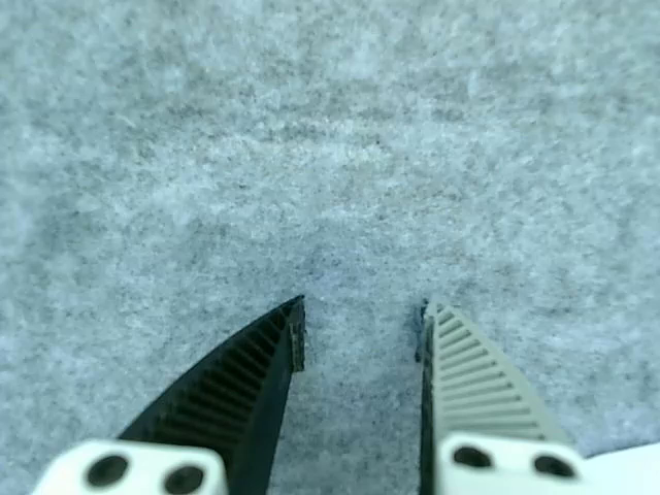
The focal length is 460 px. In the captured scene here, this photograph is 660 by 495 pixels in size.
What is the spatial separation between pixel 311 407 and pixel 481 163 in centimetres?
9.9

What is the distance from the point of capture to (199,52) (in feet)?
0.465

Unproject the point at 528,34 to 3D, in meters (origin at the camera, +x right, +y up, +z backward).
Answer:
(0.060, 0.064, -0.141)

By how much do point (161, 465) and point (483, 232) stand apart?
0.115 m

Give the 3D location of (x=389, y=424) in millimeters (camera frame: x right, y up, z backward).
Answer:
(21, -62, -163)

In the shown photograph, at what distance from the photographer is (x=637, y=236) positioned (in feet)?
0.492

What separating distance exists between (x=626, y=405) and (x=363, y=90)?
0.138 meters

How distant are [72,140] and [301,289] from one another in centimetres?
8.6

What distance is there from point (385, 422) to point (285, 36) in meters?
0.130

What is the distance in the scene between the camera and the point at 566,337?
155mm

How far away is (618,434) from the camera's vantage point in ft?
0.529

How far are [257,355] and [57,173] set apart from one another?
0.092 meters

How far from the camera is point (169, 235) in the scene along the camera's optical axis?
0.151m

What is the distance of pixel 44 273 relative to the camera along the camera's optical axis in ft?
0.502

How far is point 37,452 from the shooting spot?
164 mm

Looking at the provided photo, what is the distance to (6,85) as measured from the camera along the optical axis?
0.141m

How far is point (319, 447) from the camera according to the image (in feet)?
0.540

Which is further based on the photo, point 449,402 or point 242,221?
point 242,221

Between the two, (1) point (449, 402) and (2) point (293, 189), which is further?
(2) point (293, 189)

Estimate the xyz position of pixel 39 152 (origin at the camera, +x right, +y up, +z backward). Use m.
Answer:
(-0.091, 0.030, -0.146)
